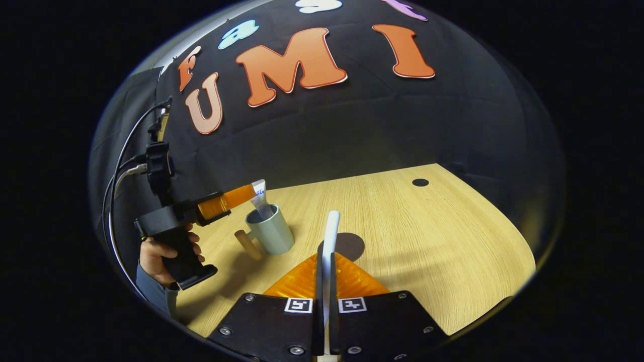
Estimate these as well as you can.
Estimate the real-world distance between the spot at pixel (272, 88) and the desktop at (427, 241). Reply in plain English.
Around 0.65 metres.
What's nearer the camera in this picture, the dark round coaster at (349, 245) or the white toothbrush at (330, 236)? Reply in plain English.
That would be the white toothbrush.
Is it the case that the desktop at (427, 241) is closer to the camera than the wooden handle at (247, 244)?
Yep
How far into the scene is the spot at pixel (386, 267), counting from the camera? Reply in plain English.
It's roughly 0.21 metres from the lens.
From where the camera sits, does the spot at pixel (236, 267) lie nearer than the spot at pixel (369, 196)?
Yep
